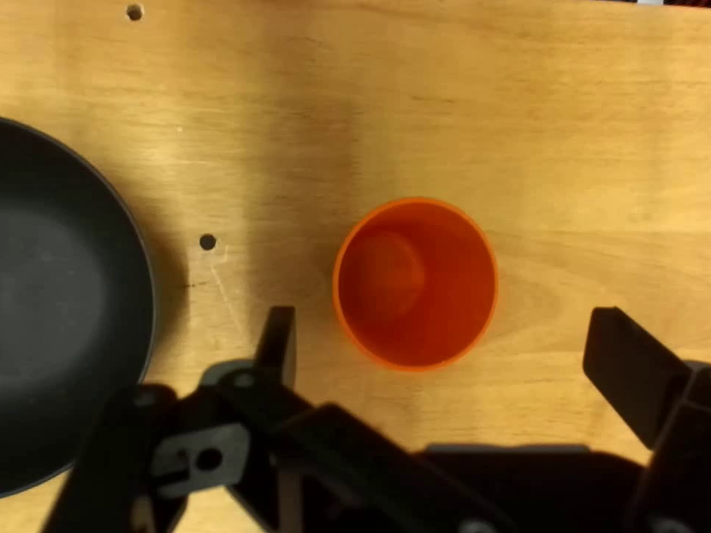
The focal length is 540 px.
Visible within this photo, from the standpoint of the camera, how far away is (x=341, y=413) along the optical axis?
96mm

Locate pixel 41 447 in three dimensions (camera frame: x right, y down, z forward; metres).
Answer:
(-0.155, 0.090, 0.265)

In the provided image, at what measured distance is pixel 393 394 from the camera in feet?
1.103

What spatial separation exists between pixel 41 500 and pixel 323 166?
0.828 feet

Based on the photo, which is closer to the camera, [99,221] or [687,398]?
[687,398]

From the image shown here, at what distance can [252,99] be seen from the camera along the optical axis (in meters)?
0.319

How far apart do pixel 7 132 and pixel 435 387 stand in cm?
26.7

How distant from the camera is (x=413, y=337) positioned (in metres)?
0.297

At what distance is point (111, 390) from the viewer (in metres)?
0.280

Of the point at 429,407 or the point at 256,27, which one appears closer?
the point at 256,27

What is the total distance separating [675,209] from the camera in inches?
14.25

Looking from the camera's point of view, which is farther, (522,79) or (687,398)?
(522,79)

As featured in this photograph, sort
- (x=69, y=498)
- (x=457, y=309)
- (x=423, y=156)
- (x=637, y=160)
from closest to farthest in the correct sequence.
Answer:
(x=69, y=498) < (x=457, y=309) < (x=423, y=156) < (x=637, y=160)

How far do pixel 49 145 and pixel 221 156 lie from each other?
0.304 feet

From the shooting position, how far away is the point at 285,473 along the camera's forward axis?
94 millimetres

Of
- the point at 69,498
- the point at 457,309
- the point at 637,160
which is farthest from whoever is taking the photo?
the point at 637,160

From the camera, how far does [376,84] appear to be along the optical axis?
33.0cm

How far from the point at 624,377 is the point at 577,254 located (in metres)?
0.226

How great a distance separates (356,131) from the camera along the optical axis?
0.328 m

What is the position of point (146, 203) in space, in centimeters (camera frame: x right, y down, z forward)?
(-12.1, -3.7, 31.0)

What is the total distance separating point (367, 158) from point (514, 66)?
0.361 ft

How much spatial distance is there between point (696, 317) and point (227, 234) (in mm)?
310

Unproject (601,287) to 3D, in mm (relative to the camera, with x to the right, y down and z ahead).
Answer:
(158, 14, 355)
